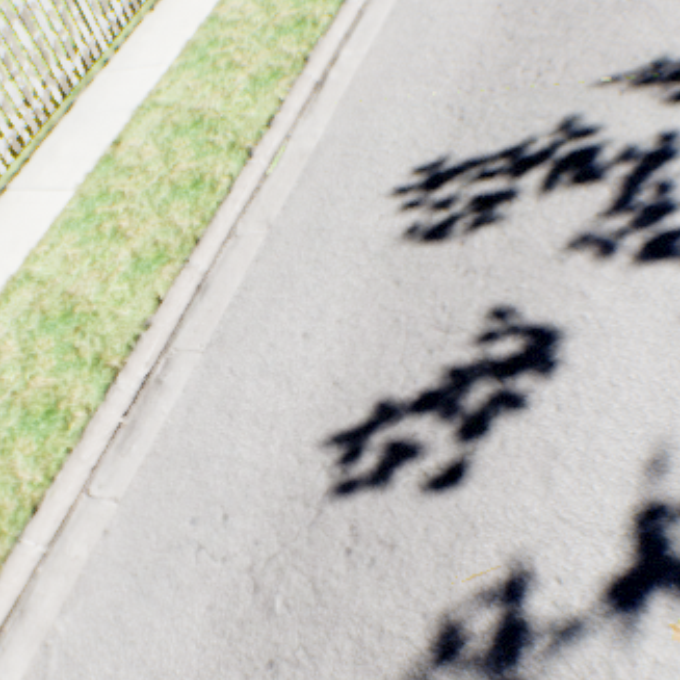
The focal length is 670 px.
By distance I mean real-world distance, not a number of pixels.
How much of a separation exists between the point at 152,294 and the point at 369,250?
1.80 meters

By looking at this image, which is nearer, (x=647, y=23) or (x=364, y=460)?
(x=364, y=460)

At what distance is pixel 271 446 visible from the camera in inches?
171

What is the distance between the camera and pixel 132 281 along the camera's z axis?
566 centimetres

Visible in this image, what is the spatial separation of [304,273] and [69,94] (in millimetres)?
5396

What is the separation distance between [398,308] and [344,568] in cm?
196

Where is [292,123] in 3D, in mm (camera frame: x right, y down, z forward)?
(-520, -2063, 6774)

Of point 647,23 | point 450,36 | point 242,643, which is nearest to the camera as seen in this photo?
point 242,643

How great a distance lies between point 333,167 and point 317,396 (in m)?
2.52

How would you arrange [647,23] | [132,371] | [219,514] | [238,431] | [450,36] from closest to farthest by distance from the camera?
[219,514] < [238,431] < [132,371] < [647,23] < [450,36]

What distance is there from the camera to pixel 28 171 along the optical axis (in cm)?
747

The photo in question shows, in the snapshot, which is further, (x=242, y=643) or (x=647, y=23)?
(x=647, y=23)

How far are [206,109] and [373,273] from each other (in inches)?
129

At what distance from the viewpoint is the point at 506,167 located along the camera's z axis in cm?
561

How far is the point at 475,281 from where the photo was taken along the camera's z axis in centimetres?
490

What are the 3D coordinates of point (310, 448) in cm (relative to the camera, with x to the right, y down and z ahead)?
(-21, 71, 427)

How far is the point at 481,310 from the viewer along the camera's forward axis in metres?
4.71

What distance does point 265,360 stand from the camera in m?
4.86

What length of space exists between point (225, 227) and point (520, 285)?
2.53 meters

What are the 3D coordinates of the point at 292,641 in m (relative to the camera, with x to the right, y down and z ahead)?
(-0.26, 1.64, 3.45)

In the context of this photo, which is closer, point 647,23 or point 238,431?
point 238,431

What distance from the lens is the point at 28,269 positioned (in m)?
6.19

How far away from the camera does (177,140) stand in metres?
7.00
